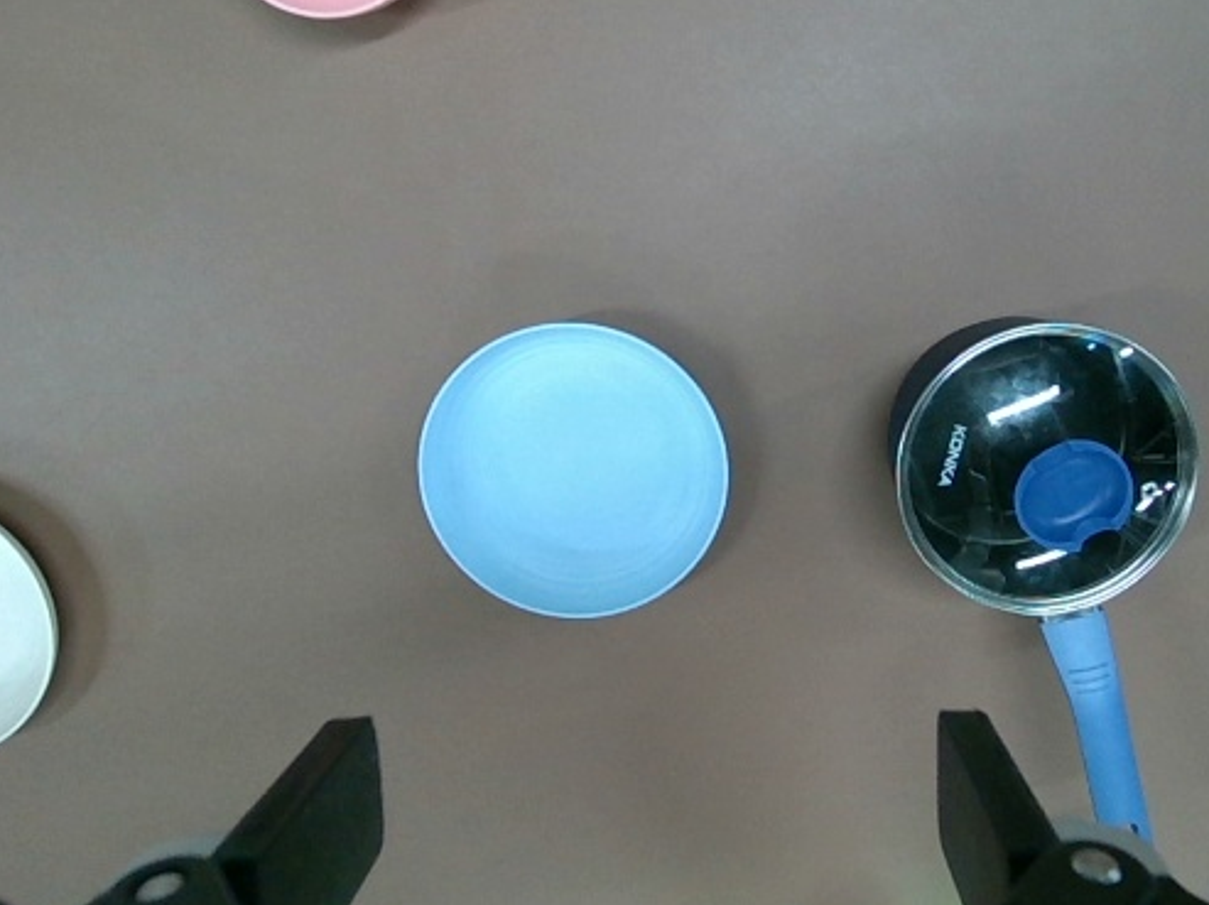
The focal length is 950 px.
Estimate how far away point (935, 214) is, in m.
0.597
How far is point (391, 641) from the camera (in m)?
0.659
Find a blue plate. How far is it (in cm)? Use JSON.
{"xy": [572, 462], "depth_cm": 62.8}
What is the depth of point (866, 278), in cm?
60.6
